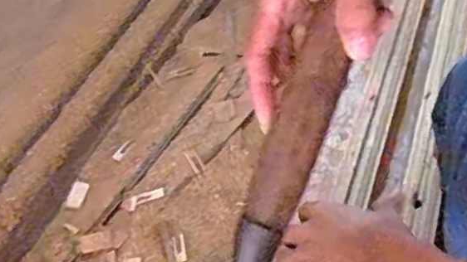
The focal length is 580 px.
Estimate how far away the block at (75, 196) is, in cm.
147.4
